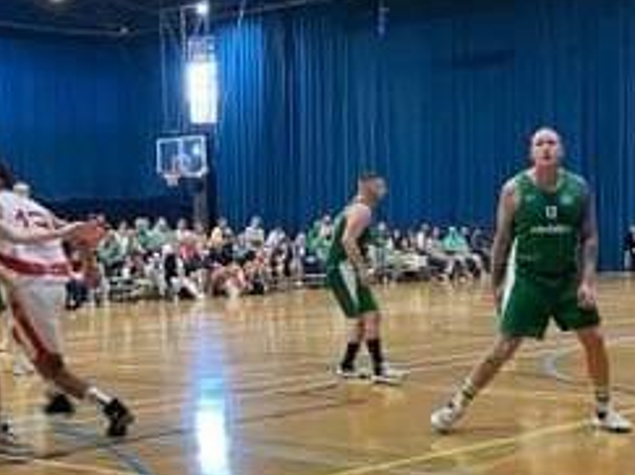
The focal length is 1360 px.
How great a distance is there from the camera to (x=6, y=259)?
10009 millimetres

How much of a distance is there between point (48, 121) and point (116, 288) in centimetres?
1112

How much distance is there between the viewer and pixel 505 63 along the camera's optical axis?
119 feet

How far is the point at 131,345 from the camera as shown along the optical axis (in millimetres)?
16821

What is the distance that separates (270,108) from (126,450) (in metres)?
32.2

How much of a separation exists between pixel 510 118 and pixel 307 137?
640cm

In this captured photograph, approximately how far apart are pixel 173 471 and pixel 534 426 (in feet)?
8.50

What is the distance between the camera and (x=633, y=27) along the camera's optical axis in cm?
3392

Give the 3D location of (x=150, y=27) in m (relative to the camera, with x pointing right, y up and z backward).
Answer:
(-5.12, 6.44, -41.26)

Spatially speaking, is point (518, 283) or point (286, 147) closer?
point (518, 283)

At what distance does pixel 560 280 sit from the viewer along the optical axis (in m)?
8.64

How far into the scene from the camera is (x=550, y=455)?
7825mm

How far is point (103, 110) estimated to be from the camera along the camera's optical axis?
40693 mm

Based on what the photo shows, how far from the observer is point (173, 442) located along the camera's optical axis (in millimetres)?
8747

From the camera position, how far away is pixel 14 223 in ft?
33.8

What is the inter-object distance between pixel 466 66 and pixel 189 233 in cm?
967

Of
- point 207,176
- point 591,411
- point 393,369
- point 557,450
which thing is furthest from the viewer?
point 207,176

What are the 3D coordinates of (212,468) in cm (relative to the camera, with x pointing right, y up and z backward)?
(-59, -131, -772)

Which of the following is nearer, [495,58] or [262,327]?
[262,327]

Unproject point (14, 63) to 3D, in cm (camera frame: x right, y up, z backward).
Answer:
(-865, 496, -3826)

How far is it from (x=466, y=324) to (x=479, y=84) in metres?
18.8

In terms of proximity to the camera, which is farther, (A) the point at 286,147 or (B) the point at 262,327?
(A) the point at 286,147

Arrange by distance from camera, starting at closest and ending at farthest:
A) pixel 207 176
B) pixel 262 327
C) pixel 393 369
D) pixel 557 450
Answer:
pixel 557 450, pixel 393 369, pixel 262 327, pixel 207 176
